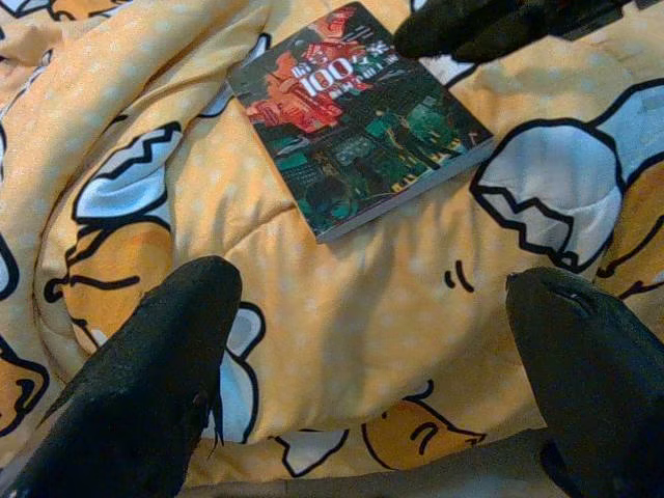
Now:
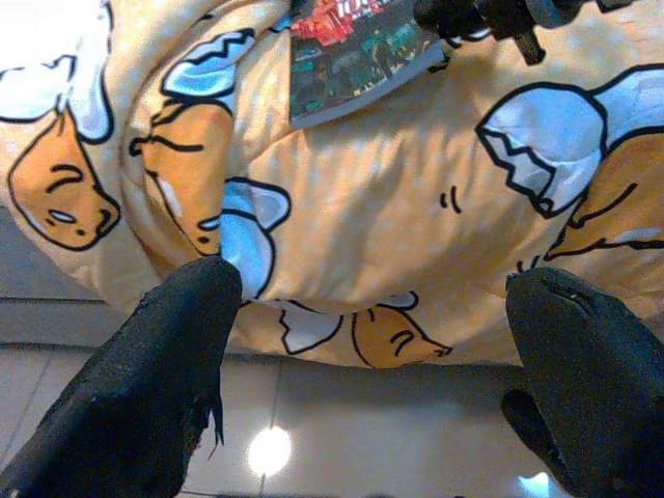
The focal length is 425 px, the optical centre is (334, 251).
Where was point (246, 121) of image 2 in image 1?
[189, 234]
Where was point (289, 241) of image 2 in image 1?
[271, 365]
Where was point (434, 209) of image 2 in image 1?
[440, 291]
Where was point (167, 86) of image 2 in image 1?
[80, 212]
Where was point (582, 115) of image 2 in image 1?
[588, 151]
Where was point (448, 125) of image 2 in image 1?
[436, 189]
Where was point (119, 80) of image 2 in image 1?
[17, 215]
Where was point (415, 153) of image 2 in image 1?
[404, 230]
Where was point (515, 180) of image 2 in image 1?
[528, 239]
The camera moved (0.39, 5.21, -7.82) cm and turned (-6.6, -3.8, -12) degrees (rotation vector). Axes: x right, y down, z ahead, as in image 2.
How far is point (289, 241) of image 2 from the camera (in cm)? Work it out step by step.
Match in image 1: (271, 365)
Lens distortion: small
Corrected for the turn = (271, 365) rotated by (6.6, 3.8, 12) degrees = (284, 301)
Parallax in y = 301 − 241 = 60 px
Pixels from centre = 301 − 251 = 50 px
Depth = (focal length × move down − pixels from centre × move ahead) / parallax = (425 × 5.21 − 50 × (-7.82)) / 60 = (2214.25 − (-391)) / 60 = 2605.25 / 60 = 43.4 cm
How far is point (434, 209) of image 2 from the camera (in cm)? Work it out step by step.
Match in image 1: (440, 291)
Lens distortion: small
Corrected for the turn = (440, 291) rotated by (6.6, 3.8, 12) degrees = (464, 267)
Parallax in y = 267 − 209 = 58 px
Pixels from centre = 267 − 251 = 16 px
Depth = (focal length × move down − pixels from centre × move ahead) / parallax = (425 × 5.21 − 16 × (-7.82)) / 58 = (2214.25 − (-125.12)) / 58 = 2339.37 / 58 = 40.3 cm
